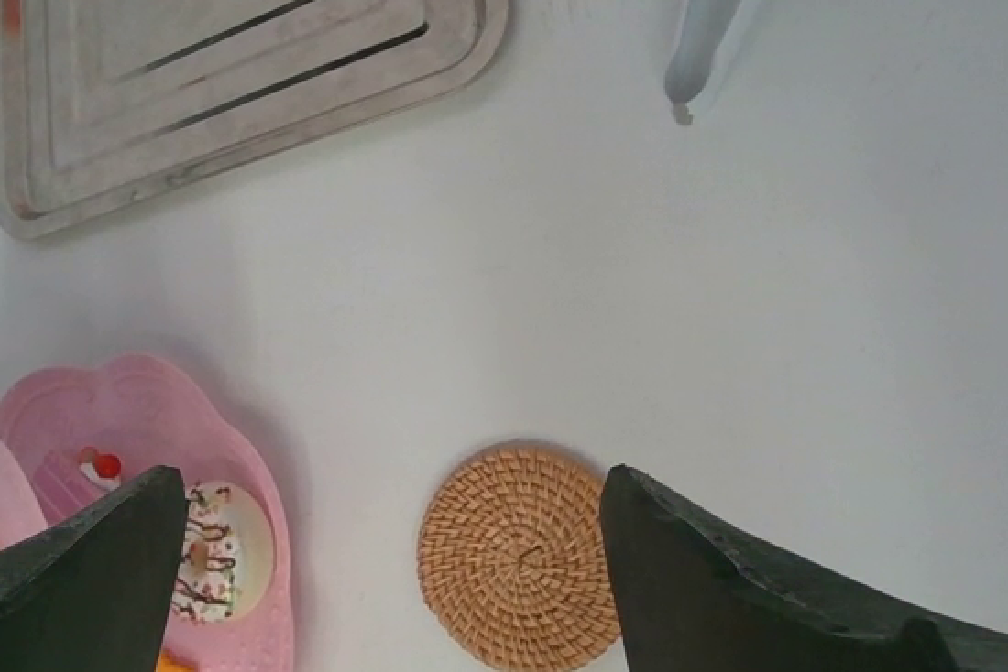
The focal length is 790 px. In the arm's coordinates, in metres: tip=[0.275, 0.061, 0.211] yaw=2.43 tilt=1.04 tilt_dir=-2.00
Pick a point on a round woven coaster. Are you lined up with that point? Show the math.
Round woven coaster: pixel (512, 555)
Where the gripper would land, going straight down: (607, 468)
Error right in the image ≈ -0.042 m
Error up in the image ≈ -0.039 m
Image right, in the arm's axes = (cos(yaw), sin(yaw)) = (cos(2.43), sin(2.43)) = (-0.757, 0.653)
Image up, in the arm's axes = (-sin(yaw), cos(yaw)) = (-0.653, -0.757)
Move = error right × image right + error up × image up = -0.042 × (-0.757, 0.653) + (-0.039) × (-0.653, -0.757) = (0.057, 0.002) m
Goal = tip + move = (0.275, 0.061) + (0.057, 0.002) = (0.332, 0.063) m
Length of the move = √(0.057² + 0.002²) = 0.057 m
Lined up (within 0.02 m)? 0.057 ≥ 0.02, so no
